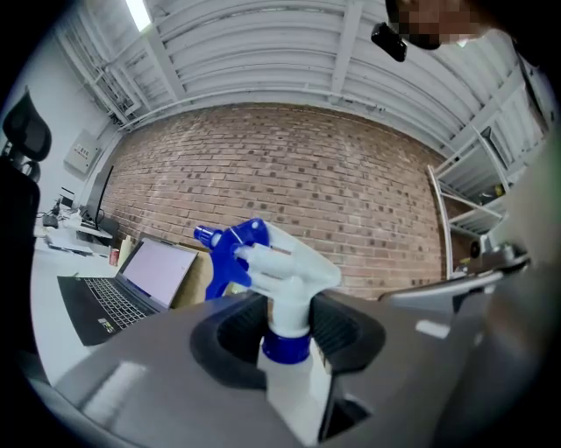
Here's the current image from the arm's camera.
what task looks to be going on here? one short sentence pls The gripper seems to be grasping or handling a spray bottle.
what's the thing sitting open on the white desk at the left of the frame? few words an open laptop
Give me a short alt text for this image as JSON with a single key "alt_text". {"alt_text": "Fisheye wrist-camera view of a gripper around a white and blue spray bottle, with a desk and a brick wall behind"}
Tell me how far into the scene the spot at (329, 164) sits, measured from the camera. 81 cm
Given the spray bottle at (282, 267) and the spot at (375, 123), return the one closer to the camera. the spray bottle at (282, 267)
